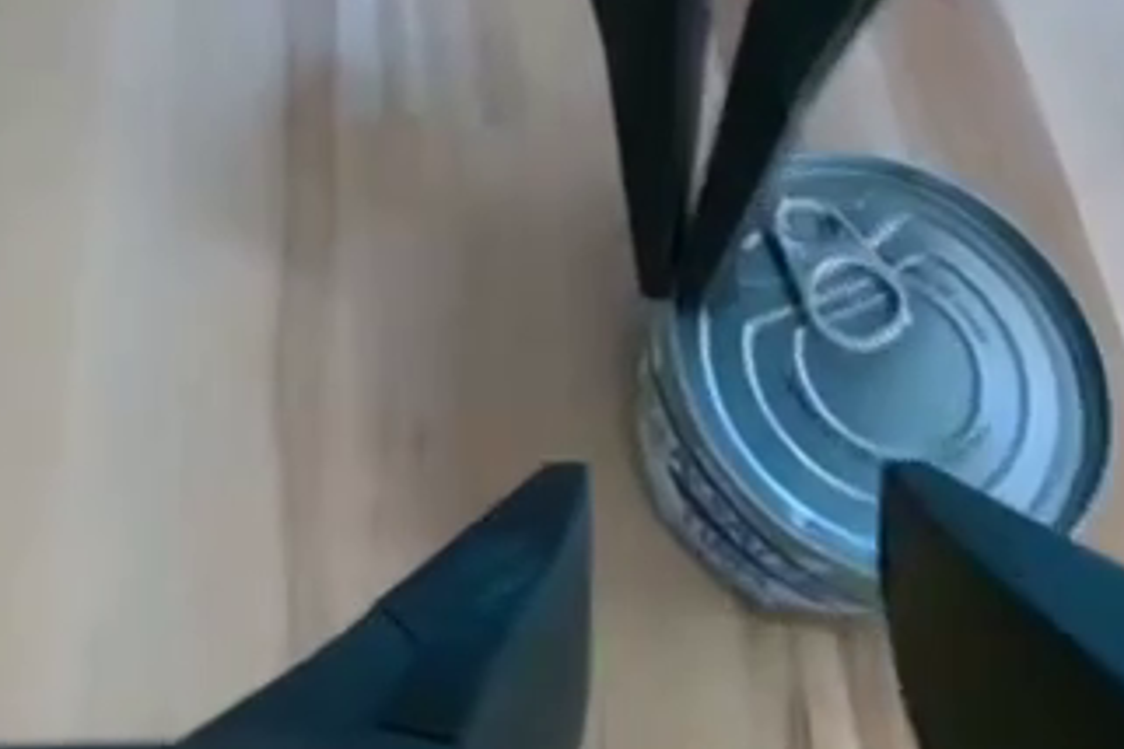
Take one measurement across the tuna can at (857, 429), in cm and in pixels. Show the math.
Physical size ≈ 8.9 cm
Edges: (727, 583), (1021, 236)
Apparent size = √((1021 - 727)² + (583 - 236)²) = 455 px
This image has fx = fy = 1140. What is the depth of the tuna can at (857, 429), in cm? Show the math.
Depth = focal length × physical size / apparent size = 1140 × 8.9 / 455 = 22.3 cm
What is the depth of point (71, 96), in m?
0.22
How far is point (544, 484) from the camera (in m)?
0.10
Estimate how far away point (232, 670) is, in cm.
17.6
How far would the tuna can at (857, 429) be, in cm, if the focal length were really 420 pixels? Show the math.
Depth = focal length × physical size / apparent size = 420 × 8.9 / 455 = 8.2 cm
